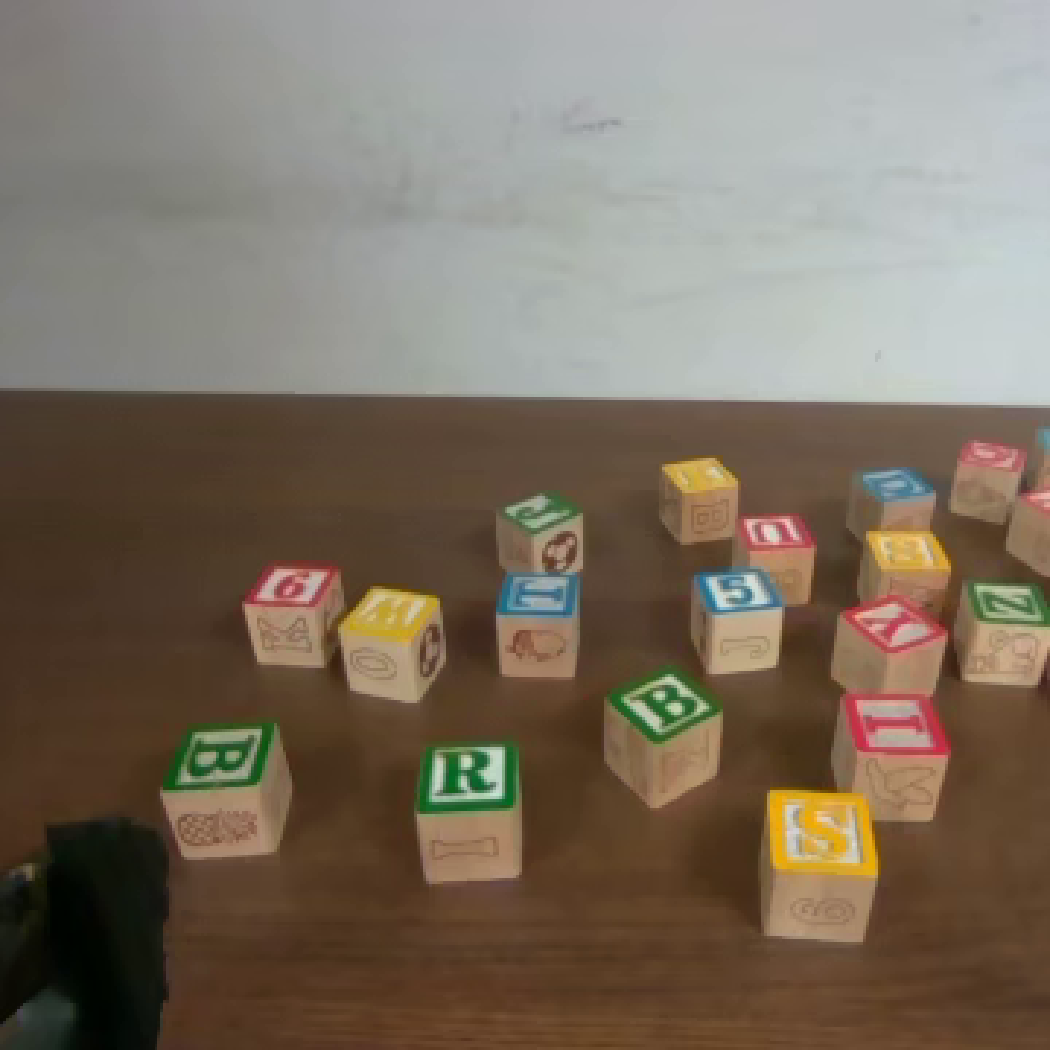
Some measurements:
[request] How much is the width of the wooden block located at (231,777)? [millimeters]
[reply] 38 mm
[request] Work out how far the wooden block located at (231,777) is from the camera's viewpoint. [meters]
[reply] 0.291 m
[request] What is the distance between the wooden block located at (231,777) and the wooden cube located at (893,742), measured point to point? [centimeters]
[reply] 21.0 cm
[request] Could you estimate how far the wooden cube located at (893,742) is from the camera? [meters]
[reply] 0.308 m
